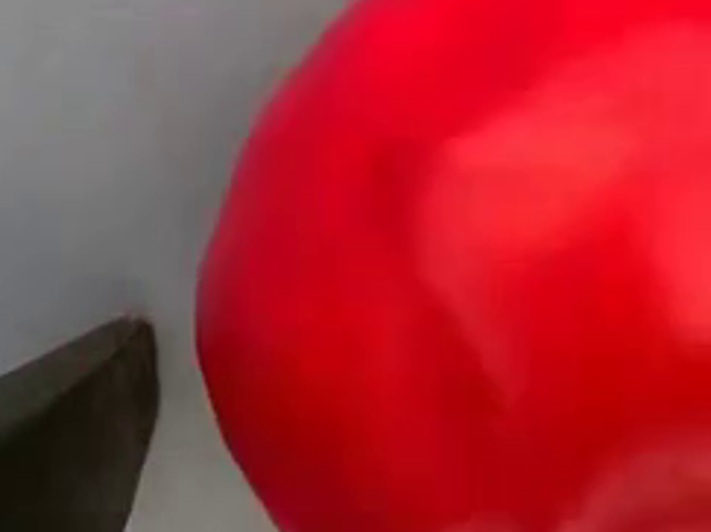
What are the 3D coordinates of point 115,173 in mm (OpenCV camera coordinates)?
(-25, -10, 100)

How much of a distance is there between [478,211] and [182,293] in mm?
53

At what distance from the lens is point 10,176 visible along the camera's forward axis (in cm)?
9.7

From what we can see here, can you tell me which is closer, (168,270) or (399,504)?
(399,504)

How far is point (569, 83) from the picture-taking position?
61 mm

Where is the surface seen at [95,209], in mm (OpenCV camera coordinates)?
(-27, -6, 100)

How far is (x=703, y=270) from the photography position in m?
0.060

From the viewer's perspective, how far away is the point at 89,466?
93 mm

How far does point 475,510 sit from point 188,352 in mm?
53

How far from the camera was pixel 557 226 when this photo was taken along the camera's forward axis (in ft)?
0.196

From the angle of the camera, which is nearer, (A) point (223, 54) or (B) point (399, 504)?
(B) point (399, 504)

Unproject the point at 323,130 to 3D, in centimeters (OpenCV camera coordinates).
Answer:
(-0.2, -1.0, 6.8)

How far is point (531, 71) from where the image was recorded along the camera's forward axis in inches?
2.44

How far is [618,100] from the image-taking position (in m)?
0.061

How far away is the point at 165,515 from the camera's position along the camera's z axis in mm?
112

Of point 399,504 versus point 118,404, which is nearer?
point 399,504

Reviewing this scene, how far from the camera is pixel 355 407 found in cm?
6.4

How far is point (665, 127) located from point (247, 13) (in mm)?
53

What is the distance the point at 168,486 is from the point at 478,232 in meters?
0.065

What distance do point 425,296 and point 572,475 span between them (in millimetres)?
15

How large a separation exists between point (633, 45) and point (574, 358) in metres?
0.021
